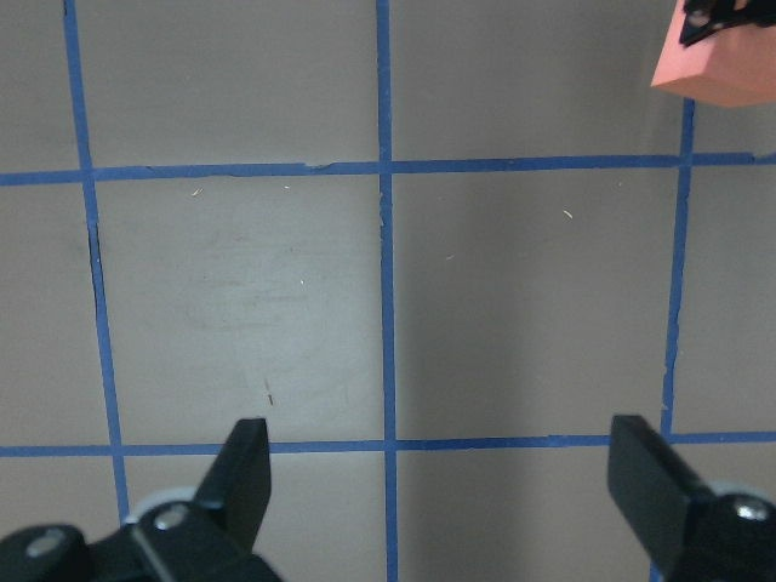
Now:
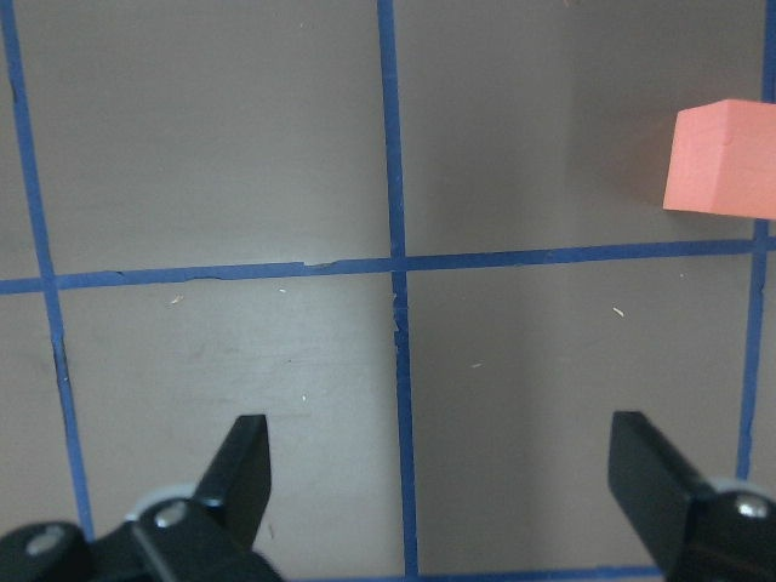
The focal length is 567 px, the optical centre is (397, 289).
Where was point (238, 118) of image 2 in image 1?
[254, 37]
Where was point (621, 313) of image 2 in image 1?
[570, 215]
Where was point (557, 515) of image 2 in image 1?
[513, 391]
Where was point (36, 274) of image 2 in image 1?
[77, 166]
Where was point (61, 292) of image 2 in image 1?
[97, 183]
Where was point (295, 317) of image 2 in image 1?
[296, 210]
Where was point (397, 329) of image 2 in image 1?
[382, 223]
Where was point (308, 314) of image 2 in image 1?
[308, 209]
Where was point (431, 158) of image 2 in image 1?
[415, 77]
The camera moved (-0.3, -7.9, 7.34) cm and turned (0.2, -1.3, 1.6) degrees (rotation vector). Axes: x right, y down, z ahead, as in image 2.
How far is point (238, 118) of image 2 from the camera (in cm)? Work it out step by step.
Same point in image 1: (254, 37)
Lens distortion: small
Corrected for the turn = (254, 37) rotated by (-0.2, 1.3, -1.6) degrees = (261, 45)
Shift in y = 45 − 118 = -73 px
Pixels from centre = 45 − 289 = -244 px
Depth = (focal length × move down − pixels from centre × move ahead) / shift = (567 × (-7.9) − (-244) × 7.34) / (-73) = (-4479.3 − (-1790.96)) / (-73) = -2688.34 / (-73) = 36.8 cm
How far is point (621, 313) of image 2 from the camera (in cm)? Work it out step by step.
Same point in image 1: (570, 215)
Lens distortion: small
Corrected for the turn = (570, 215) rotated by (-0.2, 1.3, -1.6) degrees = (582, 211)
Shift in y = 211 − 313 = -102 px
Pixels from centre = 211 − 289 = -78 px
Depth = (focal length × move down − pixels from centre × move ahead) / shift = (567 × (-7.9) − (-78) × 7.34) / (-102) = (-4479.3 − (-572.52)) / (-102) = -3906.78 / (-102) = 38.3 cm
